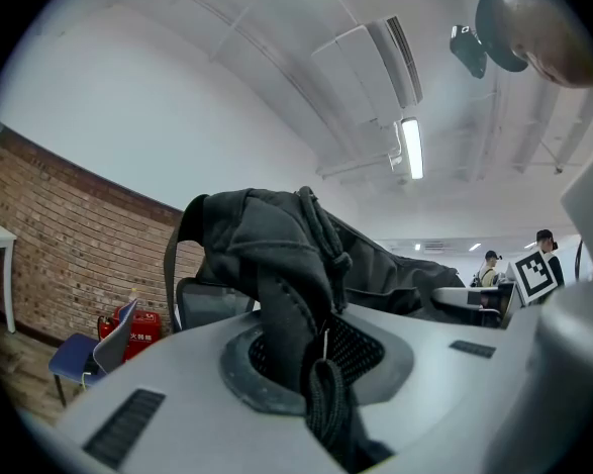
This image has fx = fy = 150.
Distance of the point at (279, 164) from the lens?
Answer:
165.9 cm
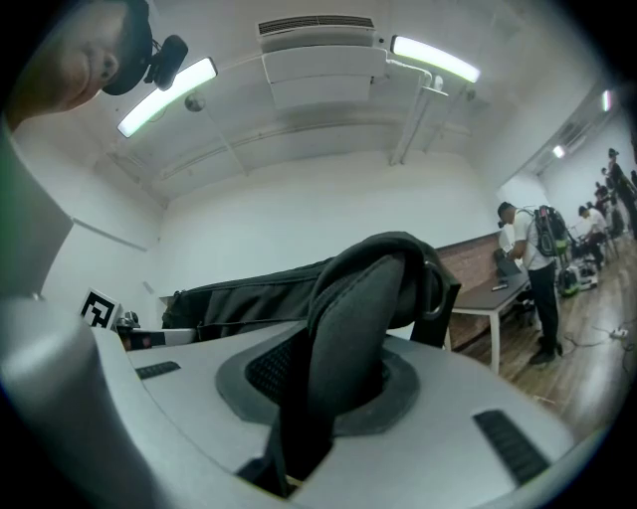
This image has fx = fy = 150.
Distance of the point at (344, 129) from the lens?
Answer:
148.6 cm
